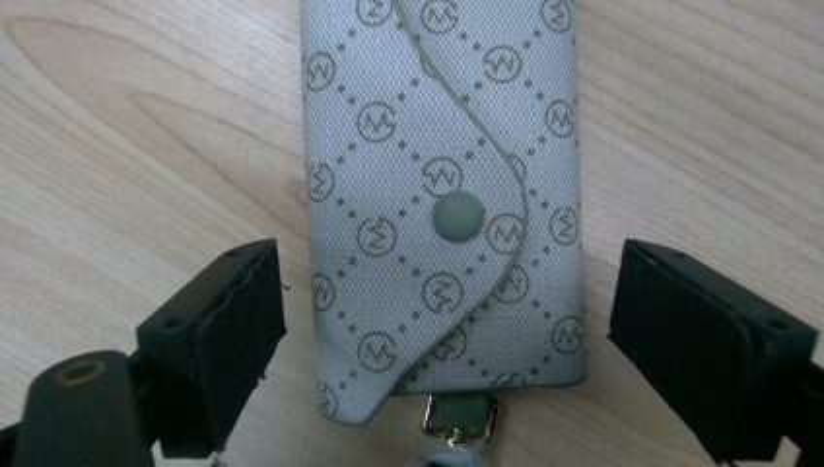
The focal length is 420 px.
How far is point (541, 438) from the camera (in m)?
0.115
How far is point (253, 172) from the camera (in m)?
0.113
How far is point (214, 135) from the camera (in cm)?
11.3
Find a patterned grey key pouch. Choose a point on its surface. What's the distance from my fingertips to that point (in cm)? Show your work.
Where the fingertips would meet: at (444, 265), depth ≈ 11.2 cm
Patterned grey key pouch: at (444, 179), depth ≈ 8.8 cm
Ahead = object depth - fingertip depth = 8.8 - 11.2 = -2.4 cm
Right of the fingertips ≈ -0.2 cm
Down from the fingertips ≈ -2.0 cm
Total distance = sqrt(ahead^2 + right^2 + down^2) = sqrt((-2.4)^2 + (-0.2)^2 + (-2.0)^2) = 3.1 cm
